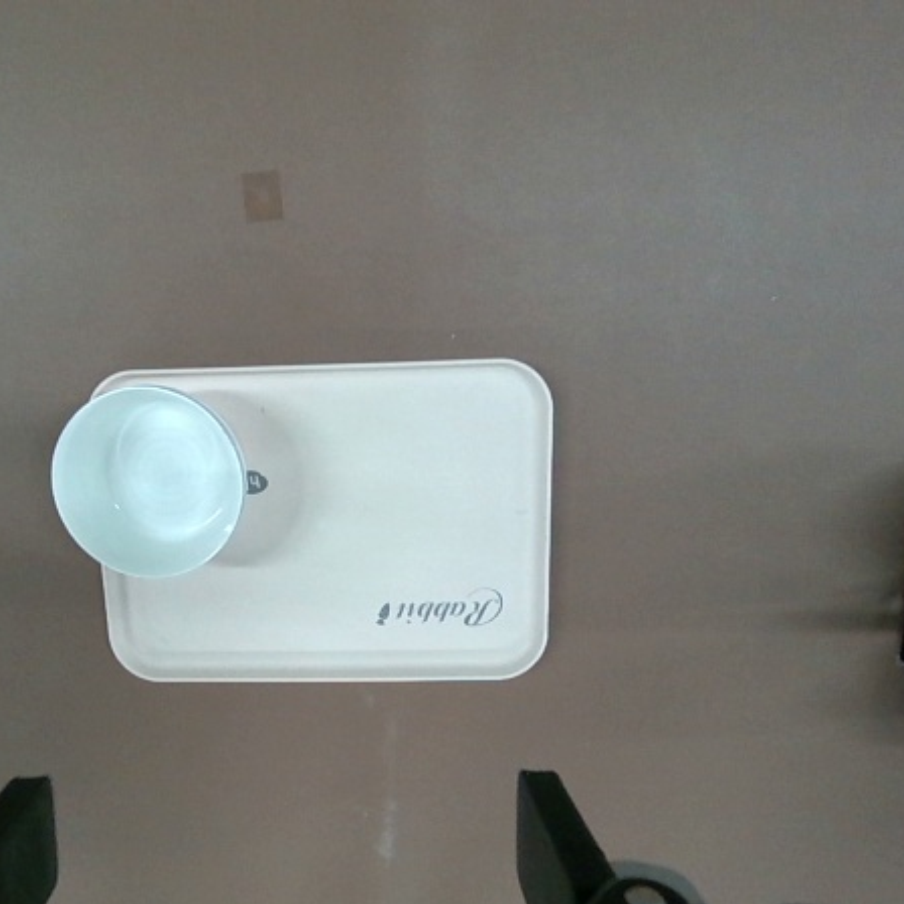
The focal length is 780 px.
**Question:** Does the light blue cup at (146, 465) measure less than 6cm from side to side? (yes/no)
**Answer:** no

